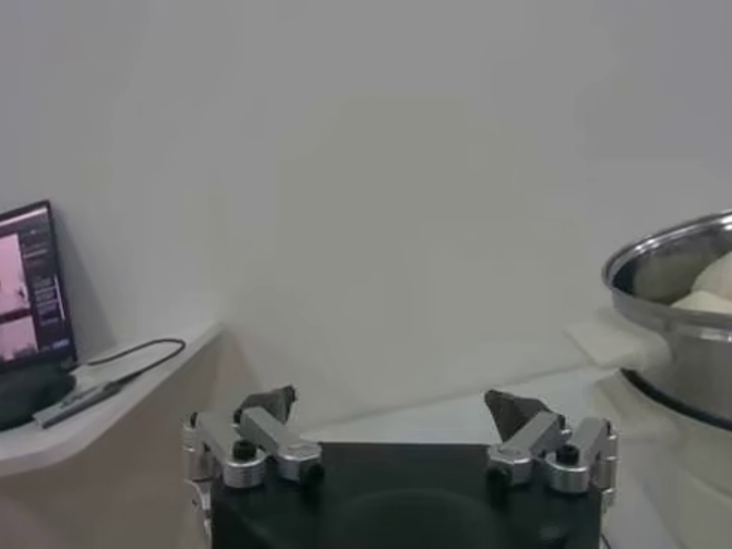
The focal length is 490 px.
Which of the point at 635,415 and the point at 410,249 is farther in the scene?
the point at 410,249

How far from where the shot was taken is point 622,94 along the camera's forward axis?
63.8cm

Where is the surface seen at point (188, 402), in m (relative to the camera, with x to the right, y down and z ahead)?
(-0.291, 0.209, 0.807)

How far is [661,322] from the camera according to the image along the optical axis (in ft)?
1.02

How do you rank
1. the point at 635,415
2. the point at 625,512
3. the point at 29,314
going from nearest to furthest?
the point at 635,415 → the point at 625,512 → the point at 29,314

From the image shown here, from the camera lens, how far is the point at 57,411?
49.5 cm

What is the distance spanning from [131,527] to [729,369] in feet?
3.13

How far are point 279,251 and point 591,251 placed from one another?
1.476 feet

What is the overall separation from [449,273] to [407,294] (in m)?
0.07

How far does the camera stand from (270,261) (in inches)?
29.34

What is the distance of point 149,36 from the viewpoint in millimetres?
709

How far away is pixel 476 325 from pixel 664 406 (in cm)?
39.7

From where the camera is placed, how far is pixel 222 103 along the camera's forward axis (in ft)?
2.34

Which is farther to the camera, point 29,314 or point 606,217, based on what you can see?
point 29,314

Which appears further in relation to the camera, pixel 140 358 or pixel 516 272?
pixel 516 272

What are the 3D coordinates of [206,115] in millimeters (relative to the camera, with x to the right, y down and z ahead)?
(-233, -232, 719)

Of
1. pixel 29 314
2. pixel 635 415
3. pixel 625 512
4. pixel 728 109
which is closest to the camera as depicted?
pixel 635 415

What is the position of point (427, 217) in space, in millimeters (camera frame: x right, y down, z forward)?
(88, -82, 704)

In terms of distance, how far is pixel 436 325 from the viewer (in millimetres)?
730

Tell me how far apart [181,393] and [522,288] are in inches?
22.28

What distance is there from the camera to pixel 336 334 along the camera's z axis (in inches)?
29.63

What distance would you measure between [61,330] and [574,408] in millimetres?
738

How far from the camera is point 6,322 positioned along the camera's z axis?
751 mm
